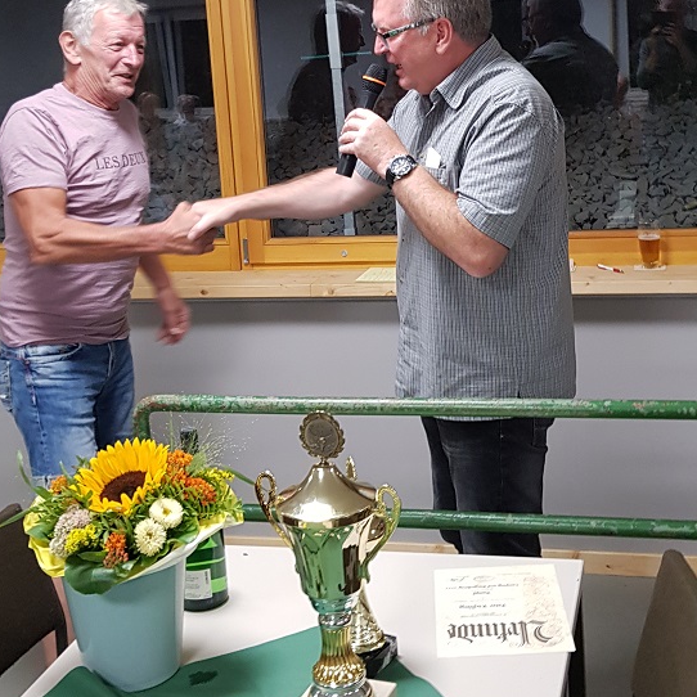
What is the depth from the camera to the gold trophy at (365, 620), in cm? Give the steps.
Opposite edges: (369, 485), (378, 676)
True size across the view ≈ 28.8 cm
Apparent size = sqrt((378 - 369)^2 + (676 - 485)^2) = 191 px
Focal length ≈ 1170 px
Depth = focal length * true size / apparent size = 1170 * 28.8 / 191 = 176.4 cm
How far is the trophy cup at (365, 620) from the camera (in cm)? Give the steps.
Opposite edges: (371, 485), (378, 676)
True size across the view ≈ 28.7 cm
Apparent size = sqrt((378 - 371)^2 + (676 - 485)^2) = 191 px
Depth = focal length * true size / apparent size = 1170 * 28.7 / 191 = 175.8 cm
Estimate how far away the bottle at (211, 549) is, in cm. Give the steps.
Opposite edges: (196, 430), (201, 612)
True size across the view ≈ 31.2 cm
Apparent size = sqrt((201 - 196)^2 + (612 - 430)^2) = 182 px
Depth = focal length * true size / apparent size = 1170 * 31.2 / 182 = 200.6 cm
